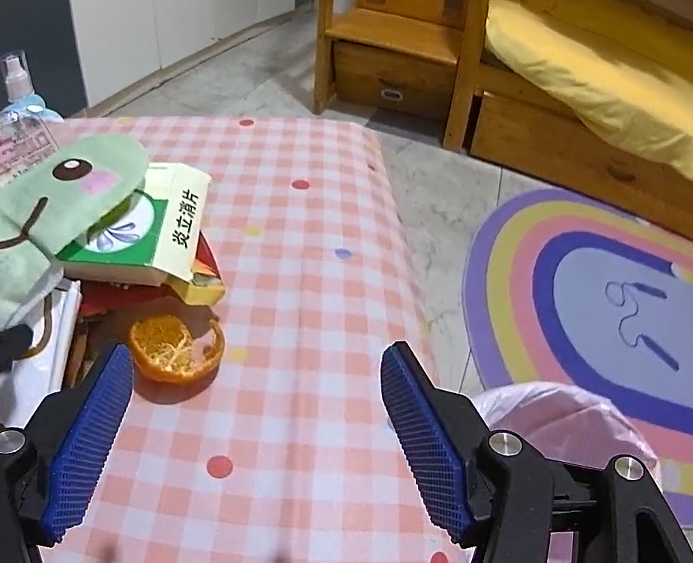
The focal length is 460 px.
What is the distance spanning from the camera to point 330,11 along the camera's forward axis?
120.7 cm

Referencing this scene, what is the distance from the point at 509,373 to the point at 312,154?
573 mm

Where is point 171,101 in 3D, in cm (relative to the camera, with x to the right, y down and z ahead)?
(-58.7, -61.7, 141.3)

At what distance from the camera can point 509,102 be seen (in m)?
1.17

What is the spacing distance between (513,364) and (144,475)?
29.13 inches

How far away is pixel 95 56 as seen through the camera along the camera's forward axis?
1.15 metres

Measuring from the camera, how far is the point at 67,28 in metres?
0.99

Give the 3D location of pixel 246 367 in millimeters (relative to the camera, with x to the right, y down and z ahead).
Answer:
(-55, 49, 255)

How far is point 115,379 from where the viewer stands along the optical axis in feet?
0.33

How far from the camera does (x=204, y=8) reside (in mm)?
1544

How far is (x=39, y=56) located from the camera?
0.94 meters

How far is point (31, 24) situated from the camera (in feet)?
2.85

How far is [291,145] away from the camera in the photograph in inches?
17.15

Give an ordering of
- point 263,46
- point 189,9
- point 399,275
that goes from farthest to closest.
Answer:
point 263,46, point 189,9, point 399,275

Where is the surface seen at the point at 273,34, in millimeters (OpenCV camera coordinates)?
(-322, -1217, 2036)

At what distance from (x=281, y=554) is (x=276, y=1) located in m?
2.42

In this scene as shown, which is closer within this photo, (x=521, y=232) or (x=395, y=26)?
(x=521, y=232)

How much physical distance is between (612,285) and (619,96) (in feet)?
1.64

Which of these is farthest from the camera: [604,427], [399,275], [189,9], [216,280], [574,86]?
[189,9]

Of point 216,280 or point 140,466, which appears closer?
point 140,466

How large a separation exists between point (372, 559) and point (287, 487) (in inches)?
2.20

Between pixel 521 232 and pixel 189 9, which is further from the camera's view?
pixel 189 9

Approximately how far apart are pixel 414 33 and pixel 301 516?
1.44m
